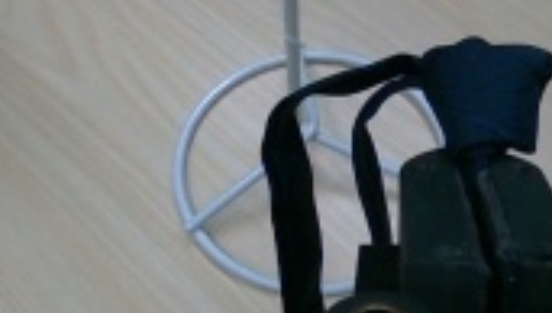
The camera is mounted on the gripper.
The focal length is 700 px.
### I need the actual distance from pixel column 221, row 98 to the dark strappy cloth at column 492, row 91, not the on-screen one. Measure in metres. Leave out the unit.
0.270

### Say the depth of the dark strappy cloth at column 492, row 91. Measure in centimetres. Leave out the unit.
11.2

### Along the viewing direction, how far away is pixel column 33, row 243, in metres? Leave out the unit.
0.337

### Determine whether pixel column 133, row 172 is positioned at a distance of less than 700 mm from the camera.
yes

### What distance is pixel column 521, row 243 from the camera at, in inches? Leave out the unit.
3.1

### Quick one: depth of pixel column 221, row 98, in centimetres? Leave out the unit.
37.4

